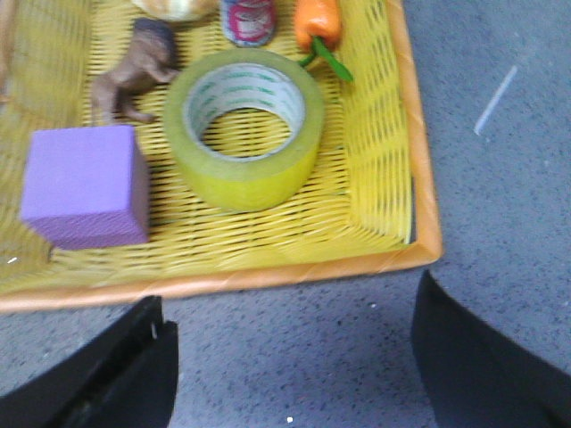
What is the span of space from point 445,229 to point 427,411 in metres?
0.126

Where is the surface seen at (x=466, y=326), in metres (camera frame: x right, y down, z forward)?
(0.037, 0.025, 0.090)

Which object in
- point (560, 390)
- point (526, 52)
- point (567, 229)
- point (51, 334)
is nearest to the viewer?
point (560, 390)

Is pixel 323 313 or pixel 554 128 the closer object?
pixel 323 313

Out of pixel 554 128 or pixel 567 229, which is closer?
pixel 567 229

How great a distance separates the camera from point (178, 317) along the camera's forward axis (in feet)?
0.988

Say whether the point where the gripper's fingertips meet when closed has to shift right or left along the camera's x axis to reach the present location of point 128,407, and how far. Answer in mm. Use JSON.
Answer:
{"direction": "left", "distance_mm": 34}

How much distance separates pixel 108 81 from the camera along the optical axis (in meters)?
0.346

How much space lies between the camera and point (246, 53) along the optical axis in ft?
1.075

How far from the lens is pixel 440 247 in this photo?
260 mm

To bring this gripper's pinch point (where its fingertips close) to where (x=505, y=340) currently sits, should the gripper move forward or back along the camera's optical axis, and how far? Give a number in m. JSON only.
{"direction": "back", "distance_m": 0.031}

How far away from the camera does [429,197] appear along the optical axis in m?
0.269

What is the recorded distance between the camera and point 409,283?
0.313m

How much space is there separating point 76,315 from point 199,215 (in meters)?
0.106

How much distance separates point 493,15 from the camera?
1.391 ft

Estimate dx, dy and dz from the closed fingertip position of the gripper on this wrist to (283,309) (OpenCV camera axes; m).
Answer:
(-0.003, 0.042, 0.188)

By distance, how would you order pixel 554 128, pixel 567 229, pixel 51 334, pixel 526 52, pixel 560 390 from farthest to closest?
1. pixel 526 52
2. pixel 554 128
3. pixel 567 229
4. pixel 51 334
5. pixel 560 390

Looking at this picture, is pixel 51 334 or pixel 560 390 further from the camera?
pixel 51 334

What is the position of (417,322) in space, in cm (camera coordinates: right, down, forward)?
(3.4, 3.0, 11.2)

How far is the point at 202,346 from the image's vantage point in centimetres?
29.4

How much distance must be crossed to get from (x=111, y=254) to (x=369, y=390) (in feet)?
0.639

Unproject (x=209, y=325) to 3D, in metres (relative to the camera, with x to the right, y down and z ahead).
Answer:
(-0.050, 0.083, 0.300)

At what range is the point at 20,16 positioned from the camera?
341 millimetres

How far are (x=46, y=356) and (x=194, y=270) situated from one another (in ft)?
0.404

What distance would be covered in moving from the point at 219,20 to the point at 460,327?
37.6 centimetres

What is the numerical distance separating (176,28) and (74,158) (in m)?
0.184

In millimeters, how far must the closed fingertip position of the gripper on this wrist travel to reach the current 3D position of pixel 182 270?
163
